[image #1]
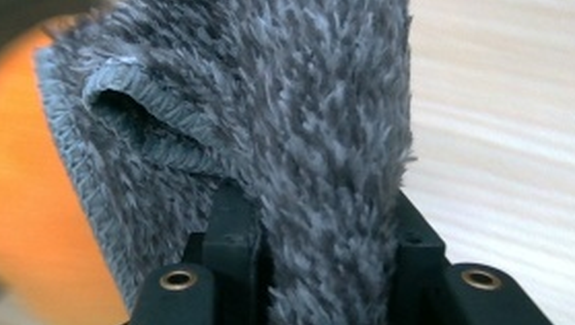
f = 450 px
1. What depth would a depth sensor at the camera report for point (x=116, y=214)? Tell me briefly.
Roughly 9.6 cm.
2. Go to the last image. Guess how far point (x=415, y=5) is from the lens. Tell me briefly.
Close to 30.1 cm.
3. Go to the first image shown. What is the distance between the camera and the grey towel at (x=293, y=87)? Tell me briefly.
7.2 cm, roughly.
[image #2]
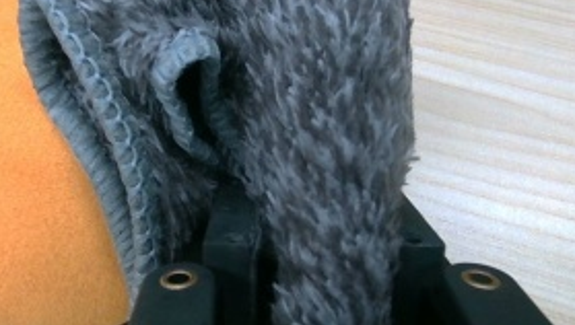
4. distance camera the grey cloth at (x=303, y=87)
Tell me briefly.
It's about 7.1 cm away.
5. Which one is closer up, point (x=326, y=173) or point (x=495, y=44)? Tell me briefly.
Going with point (x=326, y=173).
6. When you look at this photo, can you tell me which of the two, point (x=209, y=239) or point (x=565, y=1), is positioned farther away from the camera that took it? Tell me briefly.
I think point (x=565, y=1).
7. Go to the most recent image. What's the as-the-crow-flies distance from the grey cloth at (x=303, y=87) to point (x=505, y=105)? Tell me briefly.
My estimate is 16.2 cm.
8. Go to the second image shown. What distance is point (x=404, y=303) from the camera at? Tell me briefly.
Roughly 7.6 cm.
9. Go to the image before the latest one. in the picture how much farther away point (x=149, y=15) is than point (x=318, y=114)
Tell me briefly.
That's about 2.3 cm.
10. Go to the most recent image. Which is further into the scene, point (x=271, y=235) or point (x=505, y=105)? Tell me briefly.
It's point (x=505, y=105).
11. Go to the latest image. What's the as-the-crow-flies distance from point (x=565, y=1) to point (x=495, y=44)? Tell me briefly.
approx 4.8 cm
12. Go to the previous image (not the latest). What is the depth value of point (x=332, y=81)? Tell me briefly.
Close to 7.0 cm.
